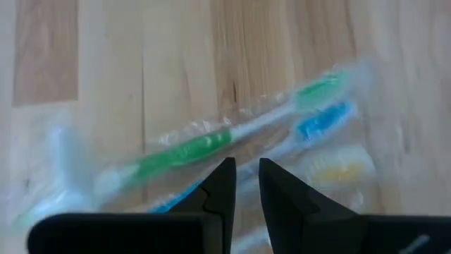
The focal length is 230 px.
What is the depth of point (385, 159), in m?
0.113
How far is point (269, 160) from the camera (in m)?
0.100
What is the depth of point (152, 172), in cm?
12.3
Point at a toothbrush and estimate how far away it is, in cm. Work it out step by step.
Pixel: (313, 98)
Edge pixels: (98, 193), (348, 80)
Apparent size = sqrt((348 - 98)^2 + (193 - 80)^2) = 274 px
True size ≈ 15.2 cm
Depth = focal length * true size / apparent size = 230 * 15.2 / 274 = 12.8 cm
